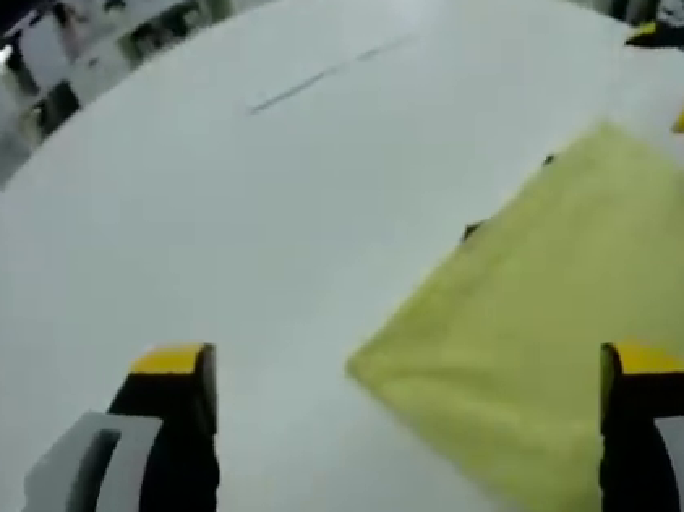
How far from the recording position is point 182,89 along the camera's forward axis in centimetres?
55.1

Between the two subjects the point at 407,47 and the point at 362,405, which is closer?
the point at 362,405

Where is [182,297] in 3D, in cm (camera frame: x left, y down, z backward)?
(14.7, 4.2, -29.2)

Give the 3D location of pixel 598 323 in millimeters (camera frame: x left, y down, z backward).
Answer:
(-176, 55, -190)

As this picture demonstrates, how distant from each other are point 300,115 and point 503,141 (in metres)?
0.243

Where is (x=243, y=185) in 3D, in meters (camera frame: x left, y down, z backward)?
(0.106, -0.071, -0.352)

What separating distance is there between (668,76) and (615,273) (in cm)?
44.2

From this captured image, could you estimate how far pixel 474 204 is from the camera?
273 millimetres

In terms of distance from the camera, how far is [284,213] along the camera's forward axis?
317 millimetres

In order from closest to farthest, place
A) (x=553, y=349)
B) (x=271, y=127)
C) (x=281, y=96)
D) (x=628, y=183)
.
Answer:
1. (x=553, y=349)
2. (x=628, y=183)
3. (x=271, y=127)
4. (x=281, y=96)

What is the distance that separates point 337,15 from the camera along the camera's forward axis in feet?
1.975

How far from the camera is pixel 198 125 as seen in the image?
451 millimetres

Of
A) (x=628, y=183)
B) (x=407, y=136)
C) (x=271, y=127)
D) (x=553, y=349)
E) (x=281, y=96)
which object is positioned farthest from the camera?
(x=281, y=96)

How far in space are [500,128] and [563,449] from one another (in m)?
0.307

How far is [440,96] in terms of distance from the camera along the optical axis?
1.202 ft

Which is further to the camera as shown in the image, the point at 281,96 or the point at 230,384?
the point at 281,96

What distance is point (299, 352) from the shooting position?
24.2 centimetres

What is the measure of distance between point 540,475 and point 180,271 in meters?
0.332

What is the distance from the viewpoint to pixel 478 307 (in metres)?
0.225

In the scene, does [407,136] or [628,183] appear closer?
[628,183]

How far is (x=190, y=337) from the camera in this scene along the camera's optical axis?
0.268 m

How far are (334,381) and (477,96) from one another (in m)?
0.344

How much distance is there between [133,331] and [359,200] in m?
0.253
